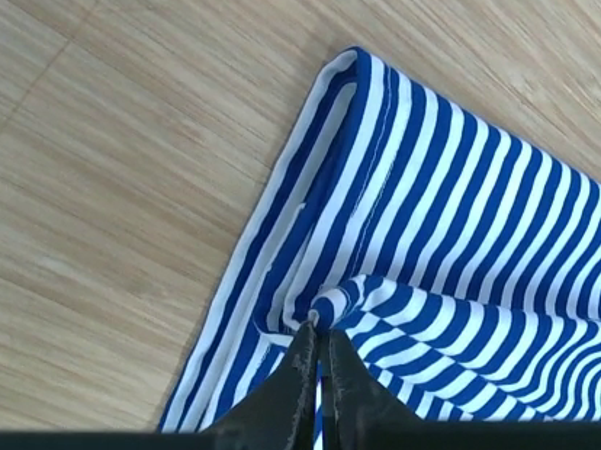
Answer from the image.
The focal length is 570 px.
How far laterally do the gripper fingers have to travel to be aligned with the cloth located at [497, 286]?
Answer:
Right: 61mm.
Question for the scene: gripper goes 20mm ahead in its facing direction — is the cloth still beyond it?
Answer:
Yes.
